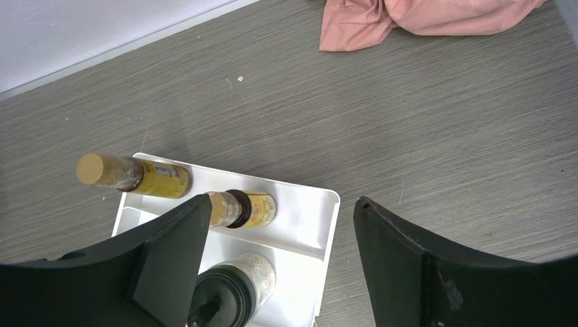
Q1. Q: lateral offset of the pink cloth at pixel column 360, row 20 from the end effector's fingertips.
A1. Right: 10 centimeters

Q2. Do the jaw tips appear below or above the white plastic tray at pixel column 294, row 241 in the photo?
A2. Above

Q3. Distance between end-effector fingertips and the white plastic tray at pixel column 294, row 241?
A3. 23 centimeters

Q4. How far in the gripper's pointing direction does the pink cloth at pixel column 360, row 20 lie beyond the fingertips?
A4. 29 centimeters

